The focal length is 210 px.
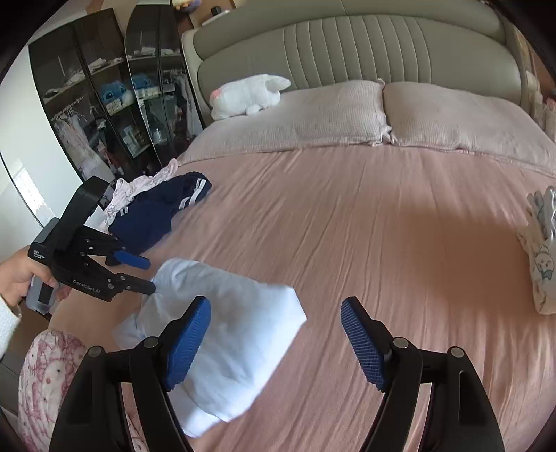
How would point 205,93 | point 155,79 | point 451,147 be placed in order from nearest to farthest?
point 451,147 < point 205,93 < point 155,79

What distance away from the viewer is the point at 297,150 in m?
0.469

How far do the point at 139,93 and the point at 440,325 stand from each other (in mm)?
1853

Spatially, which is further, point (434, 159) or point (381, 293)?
point (434, 159)

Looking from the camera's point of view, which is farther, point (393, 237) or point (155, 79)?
point (155, 79)

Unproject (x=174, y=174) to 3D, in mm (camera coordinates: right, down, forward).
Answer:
(-355, -230, 649)

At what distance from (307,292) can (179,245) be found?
252 mm

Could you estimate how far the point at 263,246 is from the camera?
28.9 cm

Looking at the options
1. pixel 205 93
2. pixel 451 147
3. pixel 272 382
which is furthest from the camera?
pixel 205 93

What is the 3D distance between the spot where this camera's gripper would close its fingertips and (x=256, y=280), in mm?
127

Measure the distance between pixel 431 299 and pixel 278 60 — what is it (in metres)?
0.870

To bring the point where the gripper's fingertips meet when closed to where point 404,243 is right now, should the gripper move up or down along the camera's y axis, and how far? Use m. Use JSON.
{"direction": "up", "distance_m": 0.034}

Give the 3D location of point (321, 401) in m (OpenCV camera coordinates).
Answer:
(0.038, 0.138, 0.144)

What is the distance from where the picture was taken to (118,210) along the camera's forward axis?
512 millimetres

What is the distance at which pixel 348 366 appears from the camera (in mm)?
159

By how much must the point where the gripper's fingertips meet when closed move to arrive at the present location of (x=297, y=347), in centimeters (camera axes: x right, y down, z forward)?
(1.7, 6.5, 5.8)

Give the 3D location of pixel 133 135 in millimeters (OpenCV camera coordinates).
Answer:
(-1041, -760, 1143)

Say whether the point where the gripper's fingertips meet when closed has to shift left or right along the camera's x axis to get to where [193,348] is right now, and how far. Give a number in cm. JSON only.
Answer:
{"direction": "left", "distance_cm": 4.0}

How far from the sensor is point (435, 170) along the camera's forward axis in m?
0.287

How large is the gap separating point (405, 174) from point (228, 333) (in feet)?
1.125

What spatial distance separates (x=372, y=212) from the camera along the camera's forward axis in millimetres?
269

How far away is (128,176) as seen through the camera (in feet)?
3.972

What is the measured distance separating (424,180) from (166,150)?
1.678m

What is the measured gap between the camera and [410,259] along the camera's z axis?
0.205 meters

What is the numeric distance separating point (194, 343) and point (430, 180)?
14.57 inches

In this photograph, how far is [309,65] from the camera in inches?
22.75

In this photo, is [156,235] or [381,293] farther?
[156,235]
